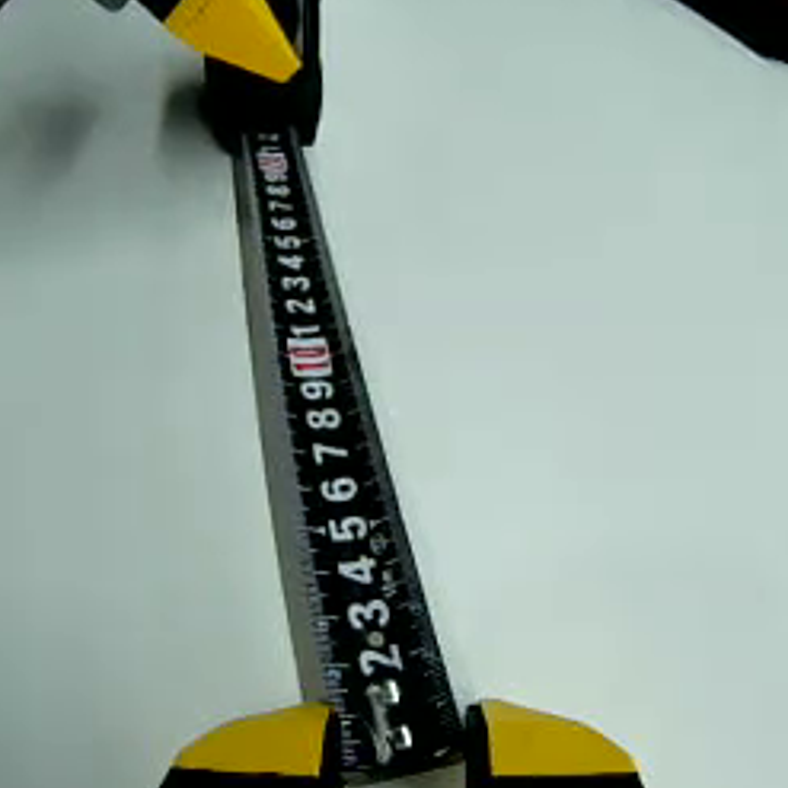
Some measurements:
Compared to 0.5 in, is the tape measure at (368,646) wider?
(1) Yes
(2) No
(1)
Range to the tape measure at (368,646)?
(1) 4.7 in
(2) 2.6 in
(1)
